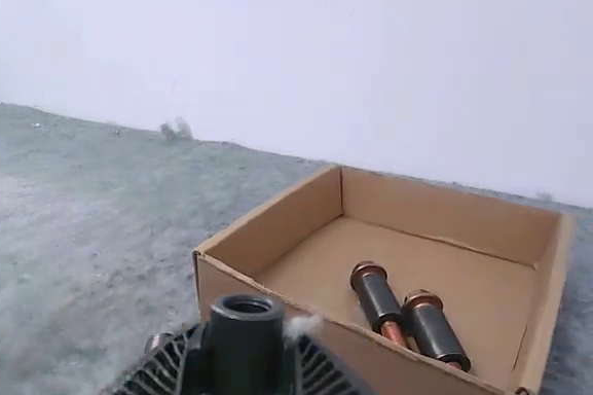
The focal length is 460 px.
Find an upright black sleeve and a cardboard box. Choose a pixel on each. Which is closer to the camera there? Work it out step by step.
Upright black sleeve: at (242, 365), depth ≈ 10.7 cm
Cardboard box: at (274, 234), depth ≈ 27.5 cm
Depths: 10.7 < 27.5
Closer: upright black sleeve
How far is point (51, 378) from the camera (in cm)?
21.0
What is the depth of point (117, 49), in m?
0.50
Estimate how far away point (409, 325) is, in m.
0.22
